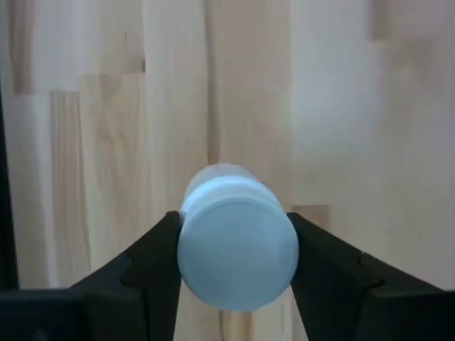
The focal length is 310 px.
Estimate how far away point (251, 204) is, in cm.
8.9
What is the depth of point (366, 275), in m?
0.064
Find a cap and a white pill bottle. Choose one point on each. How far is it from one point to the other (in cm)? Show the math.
Cap: at (187, 248), depth ≈ 9.1 cm
White pill bottle: at (237, 251), depth ≈ 9.1 cm
Offset in the image plane ≈ 1.5 cm
Depth offset = 9.1 − 9.1 = 0.0 cm
Total distance = √(offset in the image plane² + depth offset²) = √(1.5² + 0.0²) = 1.5 cm
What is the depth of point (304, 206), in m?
0.192
